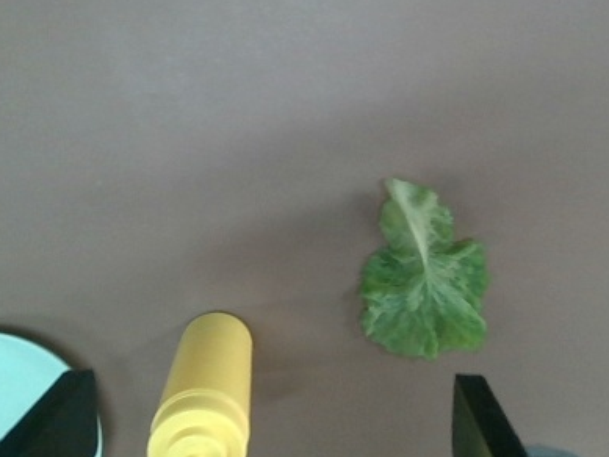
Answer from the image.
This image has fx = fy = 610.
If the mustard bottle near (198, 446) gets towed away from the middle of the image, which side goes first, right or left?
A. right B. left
B
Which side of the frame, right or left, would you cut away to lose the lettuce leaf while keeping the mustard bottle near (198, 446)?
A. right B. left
A
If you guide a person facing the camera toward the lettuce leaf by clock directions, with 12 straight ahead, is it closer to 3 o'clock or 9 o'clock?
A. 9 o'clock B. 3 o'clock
A
